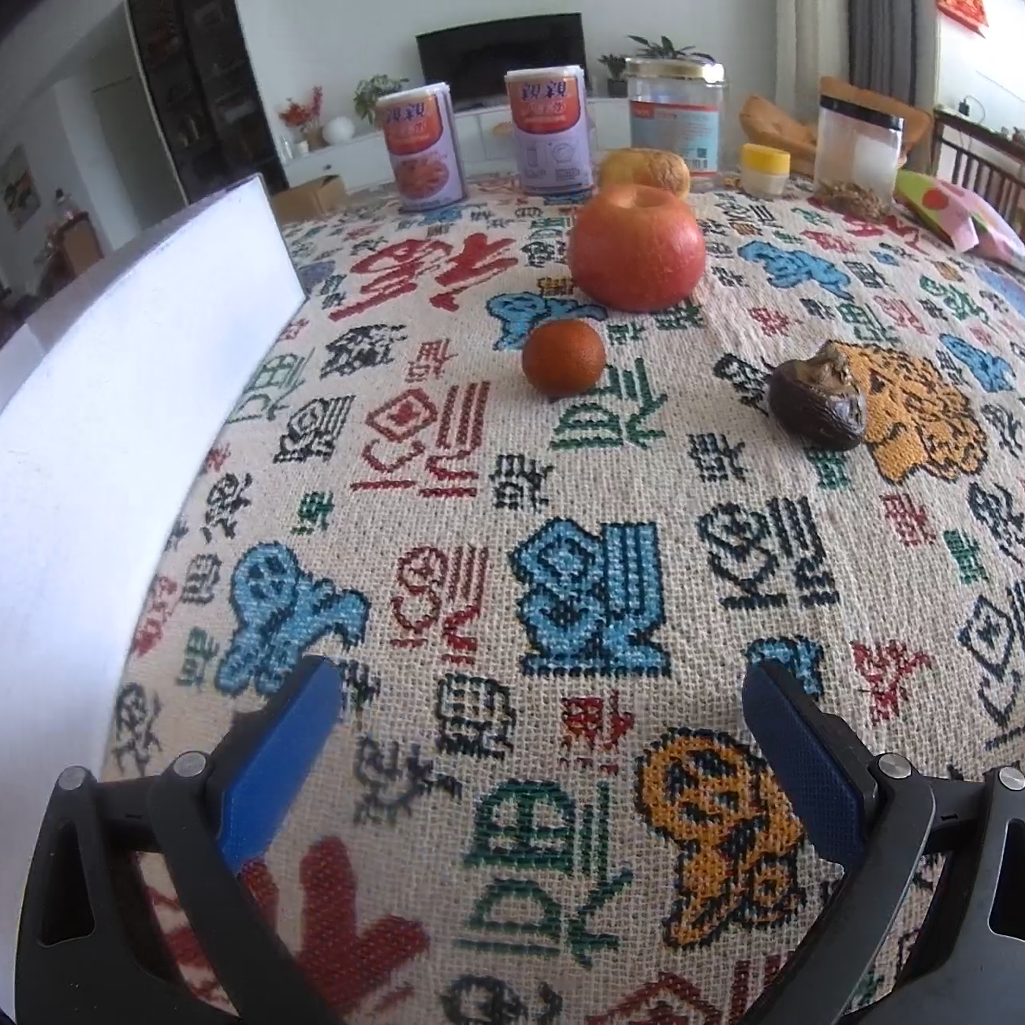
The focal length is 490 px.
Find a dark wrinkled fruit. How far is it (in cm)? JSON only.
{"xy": [818, 396], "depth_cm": 14.5}
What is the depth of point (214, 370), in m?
0.20
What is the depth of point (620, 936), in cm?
8.3
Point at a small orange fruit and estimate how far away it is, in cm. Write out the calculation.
Location: (563, 357)
Edge pixels: (522, 364), (604, 351)
Span in pixels = √((604 - 522)² + (364 - 351)²) = 83 px
True span ≈ 3.2 cm
Distance = focal length × true span / span in pixels = 490 × 3.2 / 83 = 18.9 cm
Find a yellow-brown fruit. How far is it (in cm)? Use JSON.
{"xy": [644, 168], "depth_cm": 27.0}
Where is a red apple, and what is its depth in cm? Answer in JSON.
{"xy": [638, 247], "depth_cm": 18.8}
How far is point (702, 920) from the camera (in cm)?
8.2
